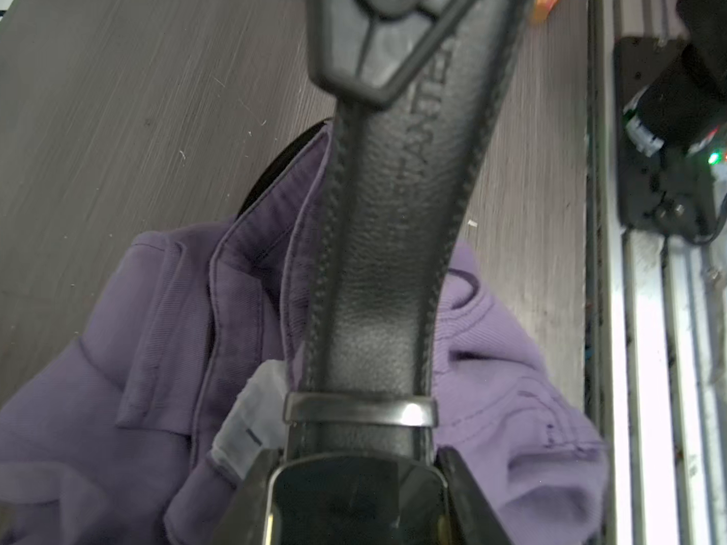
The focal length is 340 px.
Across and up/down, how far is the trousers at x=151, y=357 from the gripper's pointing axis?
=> left: 5.0 in, then down: 2.0 in
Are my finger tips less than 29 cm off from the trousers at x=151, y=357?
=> yes
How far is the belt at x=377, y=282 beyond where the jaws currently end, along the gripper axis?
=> roughly 0.4 in
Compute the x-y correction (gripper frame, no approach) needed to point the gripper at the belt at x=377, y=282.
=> right: 0.2 in, then up: 2.0 in
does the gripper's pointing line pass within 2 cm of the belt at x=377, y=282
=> no
